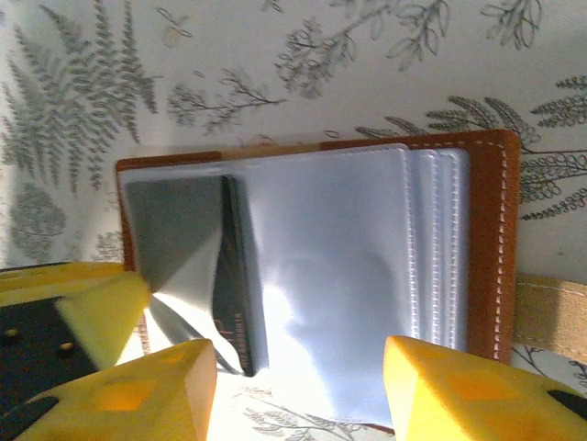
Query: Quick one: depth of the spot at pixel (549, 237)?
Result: 9.7 cm
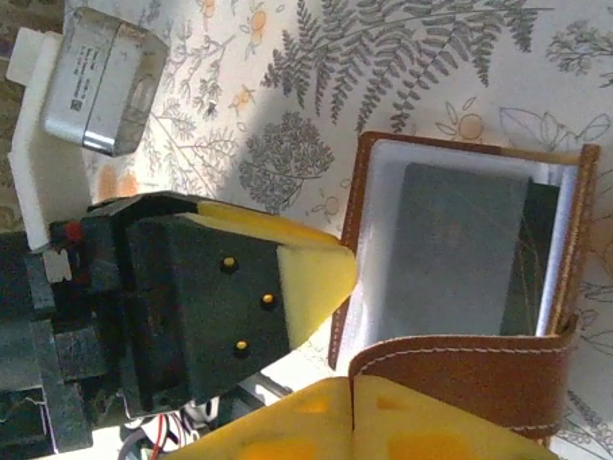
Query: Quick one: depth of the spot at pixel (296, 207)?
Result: 27.7 cm
